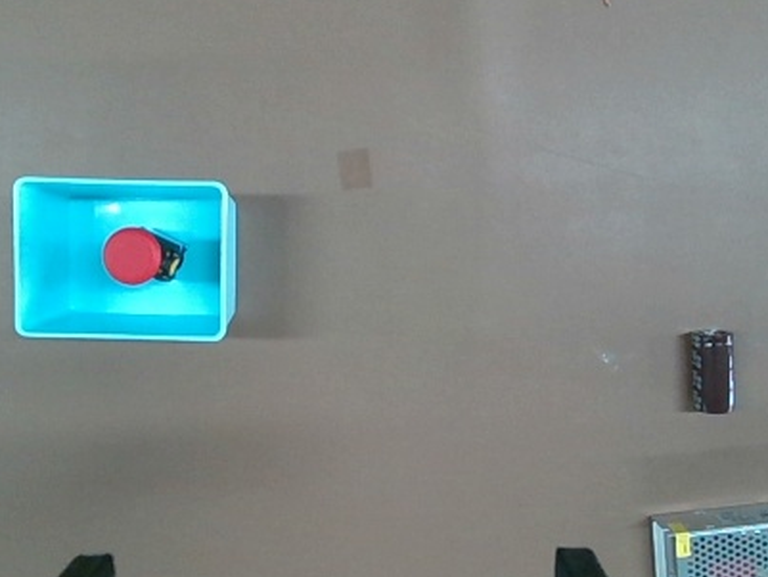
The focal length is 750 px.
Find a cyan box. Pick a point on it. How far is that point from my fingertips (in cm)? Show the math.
Where the fingertips would meet: pixel (340, 569), depth ≈ 16.4 cm
Cyan box: pixel (60, 261), depth ≈ 55.3 cm
Forward = object depth - fingertip depth = 55.3 - 16.4 = 38.9 cm
Right of the fingertips ≈ -23.4 cm
Down from the fingertips ≈ -8.2 cm
Straight-line distance = √(forward² + right² + down²) = √(38.9² + (-23.4)² + (-8.2)²) = 46.1 cm
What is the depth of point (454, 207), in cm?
57.3
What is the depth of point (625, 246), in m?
0.577
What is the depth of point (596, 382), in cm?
58.5
